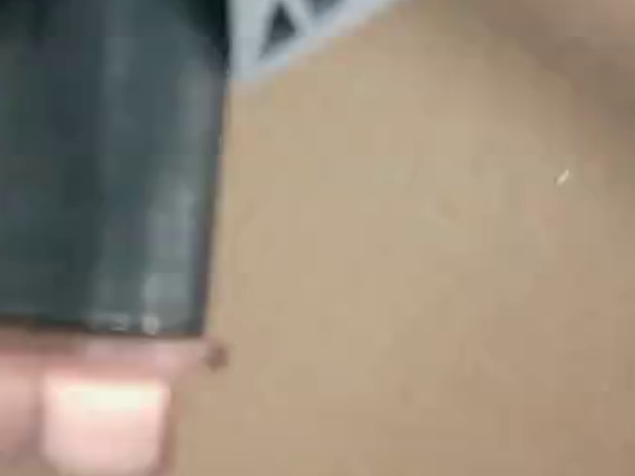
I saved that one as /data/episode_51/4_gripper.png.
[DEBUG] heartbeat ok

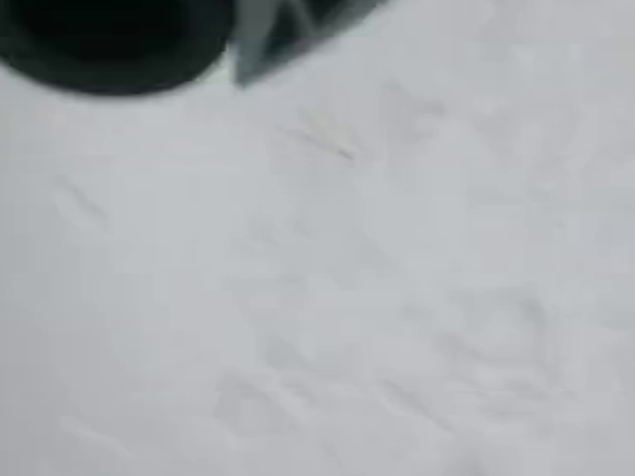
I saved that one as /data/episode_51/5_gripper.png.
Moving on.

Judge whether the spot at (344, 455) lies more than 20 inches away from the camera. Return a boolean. False
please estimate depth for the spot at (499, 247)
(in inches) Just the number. 9.8
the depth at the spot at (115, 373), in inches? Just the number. 10.8
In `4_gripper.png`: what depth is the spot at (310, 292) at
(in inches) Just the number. 8.4
